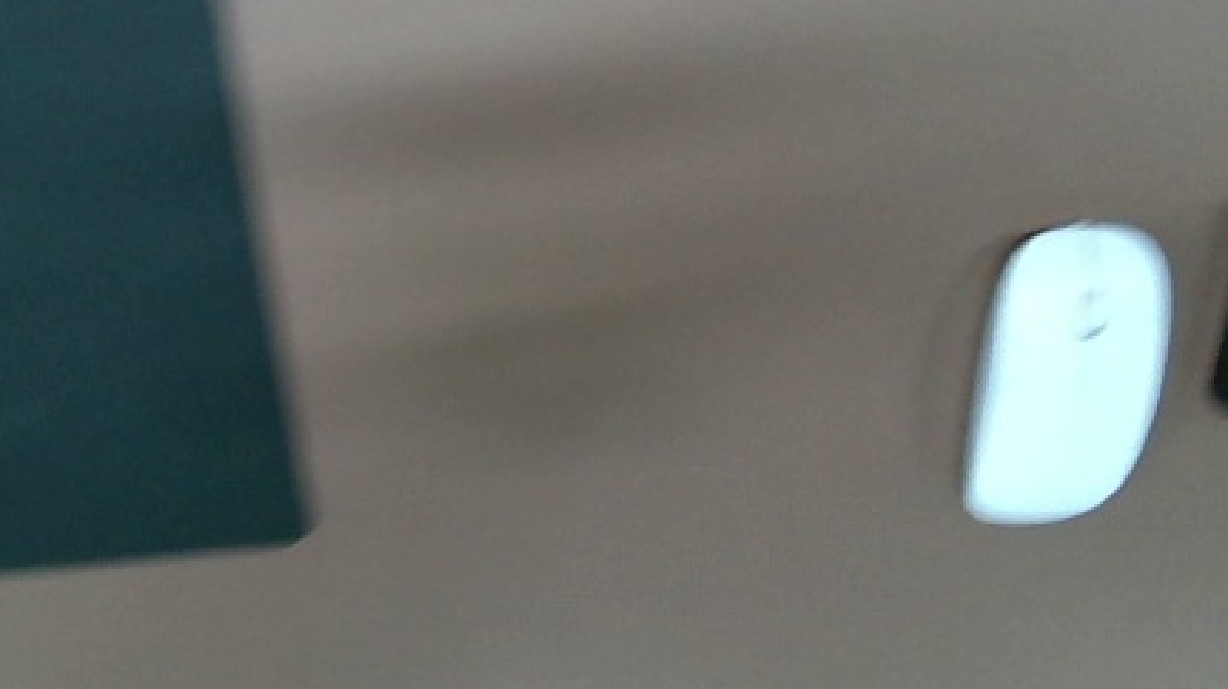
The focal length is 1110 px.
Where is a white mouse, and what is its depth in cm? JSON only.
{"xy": [1078, 325], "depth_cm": 37.9}
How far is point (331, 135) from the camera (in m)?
0.36
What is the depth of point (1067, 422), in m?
0.39
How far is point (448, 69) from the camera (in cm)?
35.6
